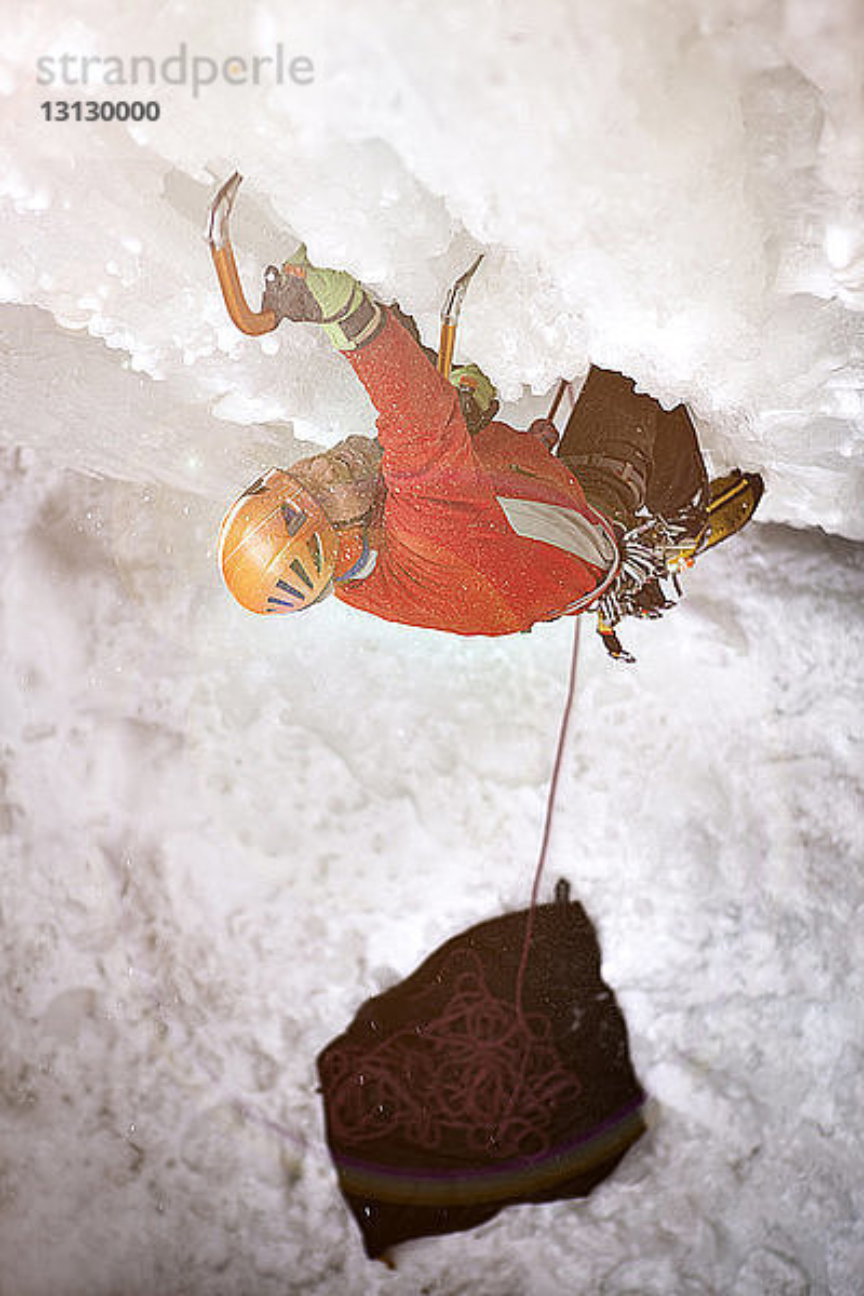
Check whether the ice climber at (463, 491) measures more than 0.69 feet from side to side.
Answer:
Yes.
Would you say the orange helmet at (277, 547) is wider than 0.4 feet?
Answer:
Yes.
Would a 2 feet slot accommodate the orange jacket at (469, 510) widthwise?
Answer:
Yes.
